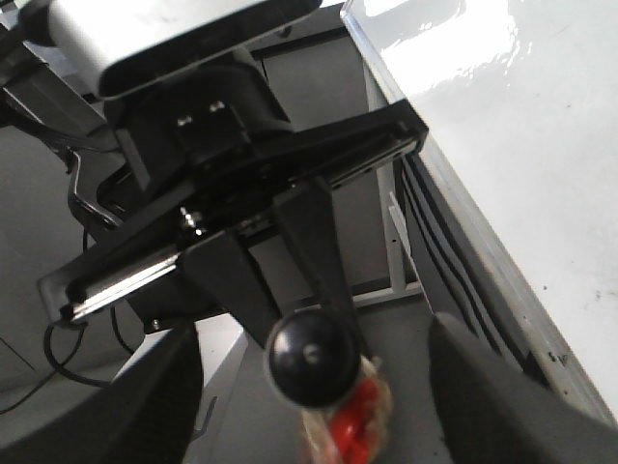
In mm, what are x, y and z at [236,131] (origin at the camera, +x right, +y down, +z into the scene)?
(-26, -31, 161)

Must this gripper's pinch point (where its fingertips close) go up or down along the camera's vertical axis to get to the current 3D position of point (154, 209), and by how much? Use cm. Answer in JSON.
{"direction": "up", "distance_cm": 3.6}

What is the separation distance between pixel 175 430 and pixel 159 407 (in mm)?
11

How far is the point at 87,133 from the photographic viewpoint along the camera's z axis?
0.38 meters

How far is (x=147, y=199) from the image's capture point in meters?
0.17

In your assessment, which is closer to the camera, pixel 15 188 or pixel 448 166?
pixel 448 166

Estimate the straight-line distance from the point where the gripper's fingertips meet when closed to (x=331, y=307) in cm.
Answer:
4.0

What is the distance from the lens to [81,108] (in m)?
0.38

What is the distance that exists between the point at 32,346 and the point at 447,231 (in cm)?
114.2

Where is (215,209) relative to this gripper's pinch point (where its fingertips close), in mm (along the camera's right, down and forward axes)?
(-35, -36, 52)

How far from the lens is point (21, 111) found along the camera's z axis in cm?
36.0

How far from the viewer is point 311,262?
16.1 cm

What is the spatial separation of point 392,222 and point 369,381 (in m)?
1.00

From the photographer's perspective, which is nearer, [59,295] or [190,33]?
[190,33]

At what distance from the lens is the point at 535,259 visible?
30.1 cm

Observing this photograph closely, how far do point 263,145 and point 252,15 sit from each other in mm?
44

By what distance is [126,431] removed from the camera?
0.07m

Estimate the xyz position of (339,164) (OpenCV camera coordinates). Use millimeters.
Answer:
(11, -23, 187)

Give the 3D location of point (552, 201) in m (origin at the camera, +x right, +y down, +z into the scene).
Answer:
(0.152, -0.013, 0.302)

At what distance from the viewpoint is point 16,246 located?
1.00 meters

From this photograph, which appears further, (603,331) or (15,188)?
(15,188)

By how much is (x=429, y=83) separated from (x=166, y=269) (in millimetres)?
371

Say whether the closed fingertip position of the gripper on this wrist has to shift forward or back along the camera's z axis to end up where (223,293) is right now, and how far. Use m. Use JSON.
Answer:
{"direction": "forward", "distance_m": 0.044}

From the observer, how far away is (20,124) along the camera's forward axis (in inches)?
13.33

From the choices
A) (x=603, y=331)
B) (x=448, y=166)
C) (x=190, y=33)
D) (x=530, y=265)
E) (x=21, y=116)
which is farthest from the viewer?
(x=448, y=166)

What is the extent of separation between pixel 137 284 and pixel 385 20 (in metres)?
0.53

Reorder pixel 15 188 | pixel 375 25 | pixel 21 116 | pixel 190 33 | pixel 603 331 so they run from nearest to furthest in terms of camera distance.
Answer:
pixel 190 33
pixel 603 331
pixel 21 116
pixel 375 25
pixel 15 188
